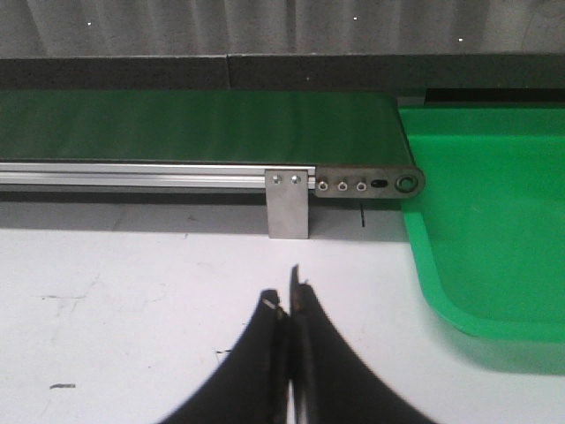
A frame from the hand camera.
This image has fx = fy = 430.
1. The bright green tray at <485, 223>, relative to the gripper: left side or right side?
right
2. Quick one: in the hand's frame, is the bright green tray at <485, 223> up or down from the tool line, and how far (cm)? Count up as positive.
-7.9
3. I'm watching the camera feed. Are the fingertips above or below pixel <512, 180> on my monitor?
below
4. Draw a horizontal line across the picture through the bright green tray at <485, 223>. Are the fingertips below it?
yes
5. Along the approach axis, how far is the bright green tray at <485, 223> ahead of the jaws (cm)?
25.2
